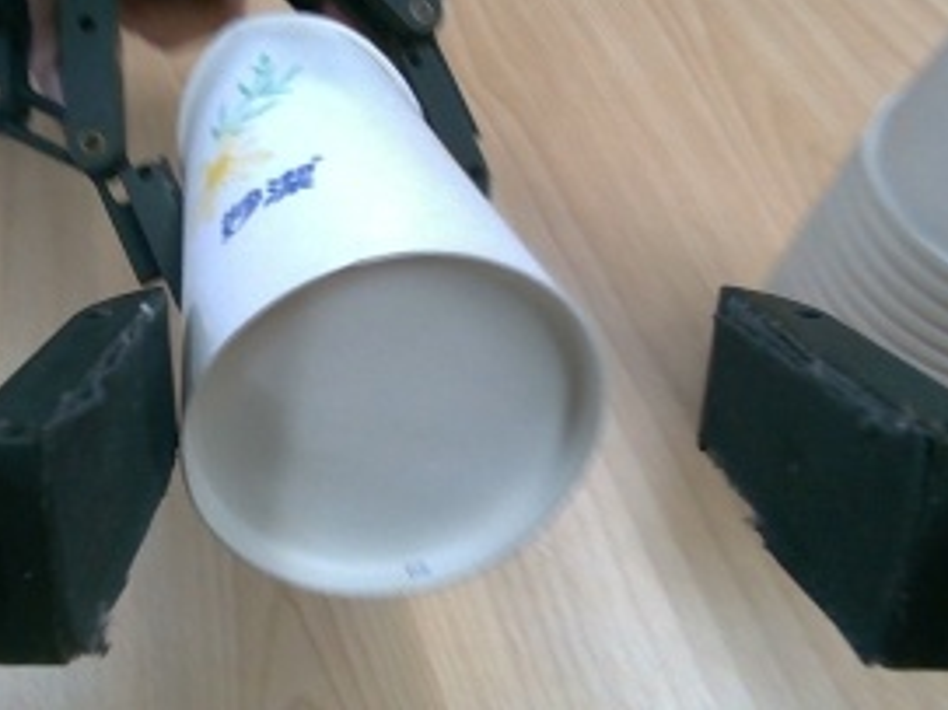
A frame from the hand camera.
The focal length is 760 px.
**Question:** For my lab report, what is the width of the white paper cup at (x=393, y=358)?
a: 5 cm
b: 3 cm
**Answer:** a

**Question:** What is the depth value of the white paper cup at (x=393, y=358)?
a: 5 cm
b: 10 cm
**Answer:** b

